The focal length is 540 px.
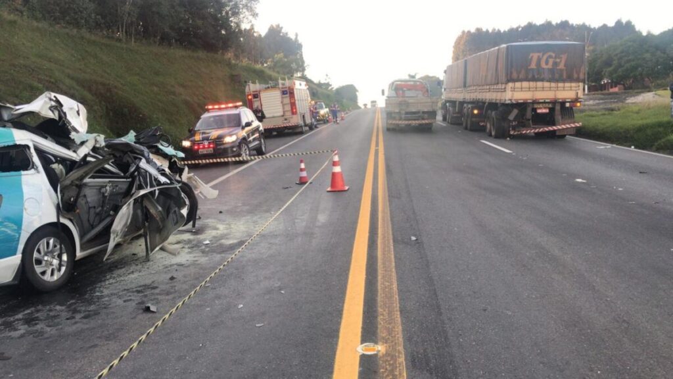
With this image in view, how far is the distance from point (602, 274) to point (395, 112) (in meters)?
21.3

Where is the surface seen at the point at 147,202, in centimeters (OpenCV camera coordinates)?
(-216, 15, 619)

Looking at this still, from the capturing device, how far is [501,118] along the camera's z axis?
20.8 meters

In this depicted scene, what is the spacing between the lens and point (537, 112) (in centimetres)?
1994

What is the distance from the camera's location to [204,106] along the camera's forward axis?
32.2 metres

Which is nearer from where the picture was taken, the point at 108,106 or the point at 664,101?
the point at 108,106

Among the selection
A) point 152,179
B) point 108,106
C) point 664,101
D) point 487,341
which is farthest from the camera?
point 664,101

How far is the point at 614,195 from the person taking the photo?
9.13 m

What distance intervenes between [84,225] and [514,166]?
10.1 metres

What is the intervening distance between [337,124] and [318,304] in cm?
3575

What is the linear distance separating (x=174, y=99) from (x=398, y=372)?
26.9 m

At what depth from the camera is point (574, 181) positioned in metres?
10.6

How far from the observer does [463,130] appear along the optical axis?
1027 inches

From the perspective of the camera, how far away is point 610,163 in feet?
42.4

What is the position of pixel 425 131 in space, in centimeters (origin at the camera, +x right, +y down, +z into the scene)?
(434, -283, 2636)

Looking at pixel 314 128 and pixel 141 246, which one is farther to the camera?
pixel 314 128

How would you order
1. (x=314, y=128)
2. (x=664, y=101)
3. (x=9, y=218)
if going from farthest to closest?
1. (x=314, y=128)
2. (x=664, y=101)
3. (x=9, y=218)

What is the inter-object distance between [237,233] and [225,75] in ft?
130

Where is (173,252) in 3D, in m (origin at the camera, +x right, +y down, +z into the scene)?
(-1.99, 0.77, 6.59)

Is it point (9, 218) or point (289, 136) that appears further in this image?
point (289, 136)

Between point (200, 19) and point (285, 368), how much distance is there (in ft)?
152

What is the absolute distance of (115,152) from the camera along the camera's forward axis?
6.28 metres

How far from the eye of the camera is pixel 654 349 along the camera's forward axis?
3.66m
